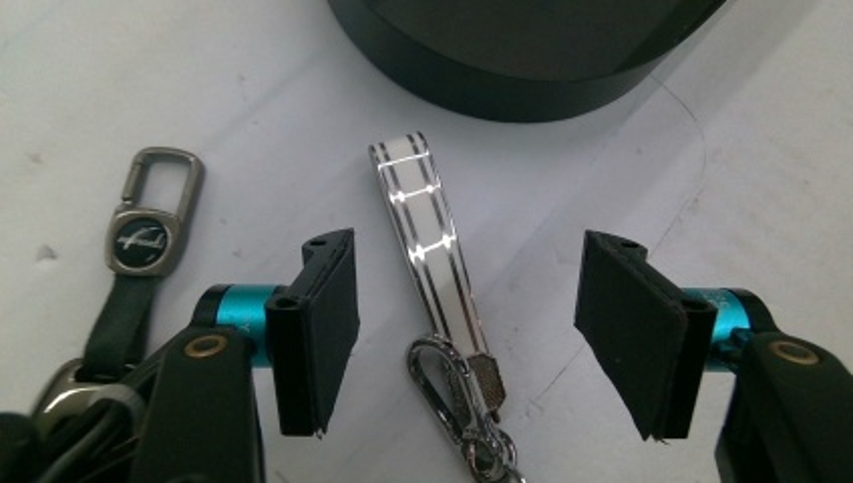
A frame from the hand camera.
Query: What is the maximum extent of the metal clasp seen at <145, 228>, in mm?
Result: 42
